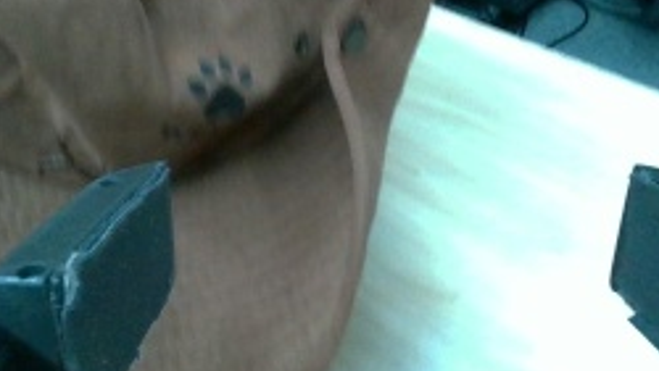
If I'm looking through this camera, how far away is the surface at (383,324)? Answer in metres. 0.284m or so.
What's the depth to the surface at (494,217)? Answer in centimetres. Close to 33.3cm.
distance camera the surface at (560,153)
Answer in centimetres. Its depth is about 37.1cm.
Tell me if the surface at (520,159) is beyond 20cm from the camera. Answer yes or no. Yes
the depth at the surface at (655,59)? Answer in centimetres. The surface at (655,59) sits about 153.7cm away.
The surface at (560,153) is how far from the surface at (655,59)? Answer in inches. It's about 55.8in.
